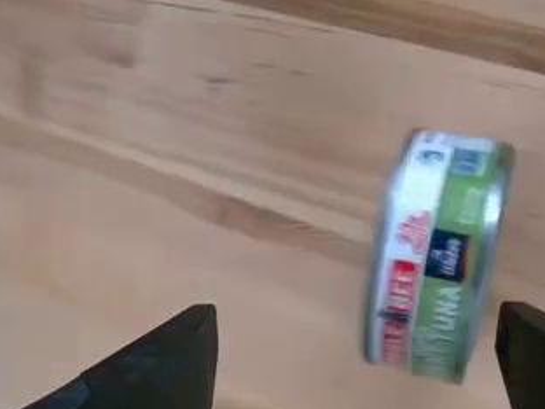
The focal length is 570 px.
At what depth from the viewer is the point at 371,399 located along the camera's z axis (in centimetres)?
24.9

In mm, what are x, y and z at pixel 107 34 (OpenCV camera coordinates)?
(-85, -88, 303)

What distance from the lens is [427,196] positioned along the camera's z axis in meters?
0.160

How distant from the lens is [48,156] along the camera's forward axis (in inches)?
12.69

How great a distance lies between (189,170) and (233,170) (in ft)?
0.079

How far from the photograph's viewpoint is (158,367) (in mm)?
77

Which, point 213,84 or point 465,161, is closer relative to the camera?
point 465,161

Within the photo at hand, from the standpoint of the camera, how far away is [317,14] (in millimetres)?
255

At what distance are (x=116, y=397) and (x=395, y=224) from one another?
0.355ft

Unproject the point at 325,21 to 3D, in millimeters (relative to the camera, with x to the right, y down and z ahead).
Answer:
(24, -81, 254)

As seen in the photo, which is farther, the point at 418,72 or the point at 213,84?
the point at 213,84

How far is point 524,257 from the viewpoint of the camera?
0.726ft

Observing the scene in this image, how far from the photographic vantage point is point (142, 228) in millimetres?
298

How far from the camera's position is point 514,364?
95mm

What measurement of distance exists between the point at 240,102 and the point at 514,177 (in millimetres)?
128

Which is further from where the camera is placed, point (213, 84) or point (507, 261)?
point (213, 84)

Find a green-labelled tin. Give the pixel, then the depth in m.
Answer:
[442, 280], 0.155 m

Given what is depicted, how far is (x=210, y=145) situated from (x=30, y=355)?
0.168 meters
